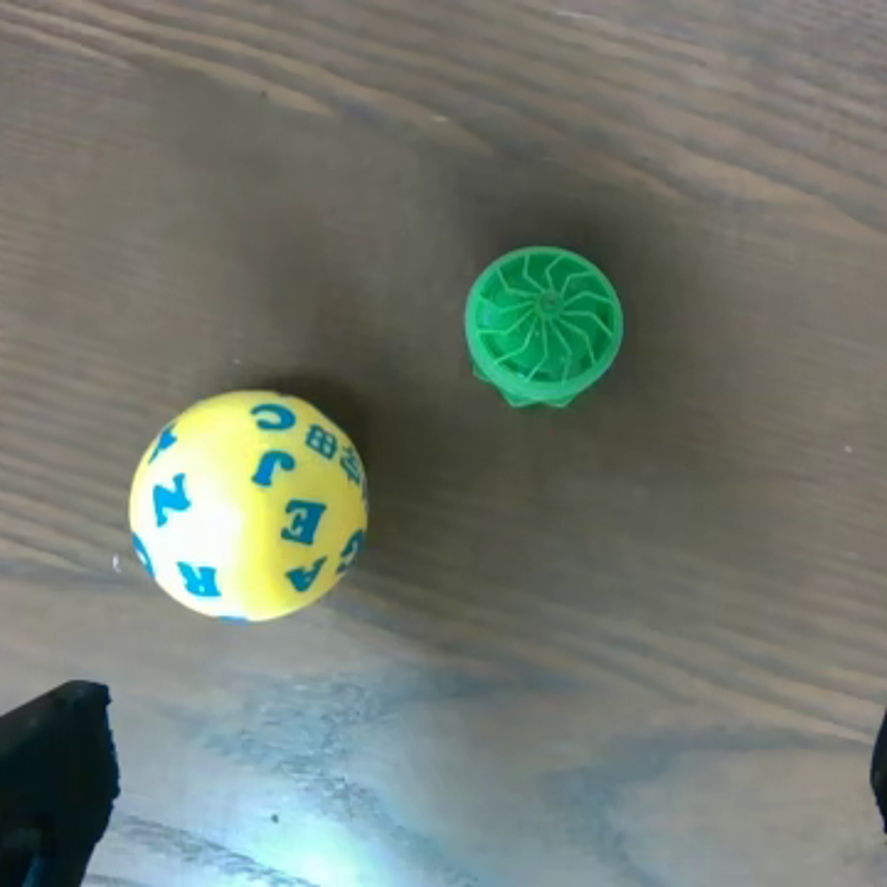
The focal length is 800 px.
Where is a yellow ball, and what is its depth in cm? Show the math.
Location: (250, 481)
Endpoints: (131, 506), (365, 506)
Size in pixels = 365 - 131 = 234 px
Actual size ≈ 6.1 cm
Depth = focal length × actual size / size in pixels = 800 × 6.1 / 234 = 20.9 cm
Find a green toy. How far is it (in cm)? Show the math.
Location: (545, 331)
Endpoints: (466, 326), (622, 326)
Size in pixels = 622 - 466 = 156 px
Actual size ≈ 5.0 cm
Depth = focal length × actual size / size in pixels = 800 × 5.0 / 156 = 25.6 cm
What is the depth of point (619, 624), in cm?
26.7
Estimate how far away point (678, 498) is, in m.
0.28
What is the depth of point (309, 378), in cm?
27.6
